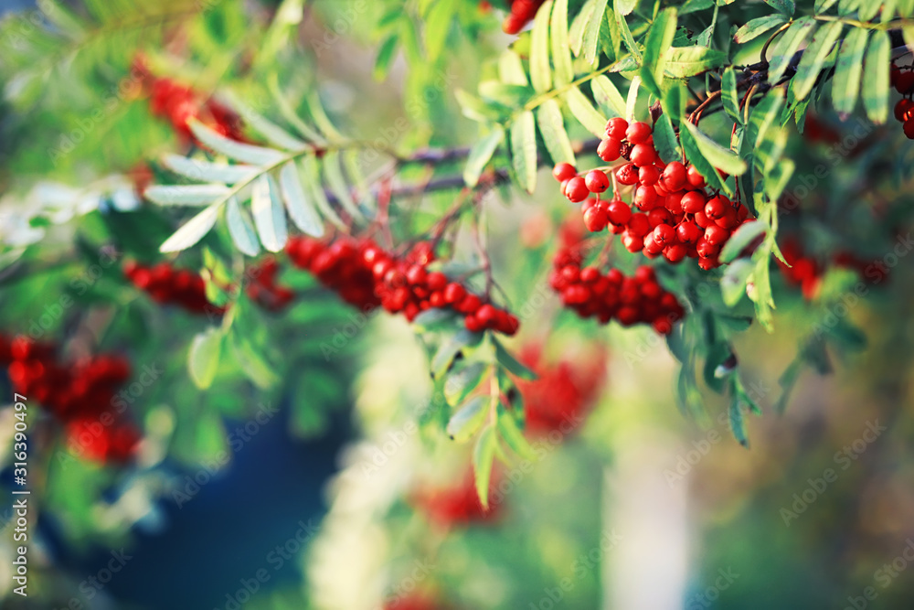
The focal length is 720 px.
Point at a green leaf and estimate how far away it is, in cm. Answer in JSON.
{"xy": [234, 146], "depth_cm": 29.6}
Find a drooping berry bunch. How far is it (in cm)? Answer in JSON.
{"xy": [394, 280], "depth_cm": 28.6}
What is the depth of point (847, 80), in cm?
18.8
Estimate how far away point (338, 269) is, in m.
0.33
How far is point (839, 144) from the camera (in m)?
0.39
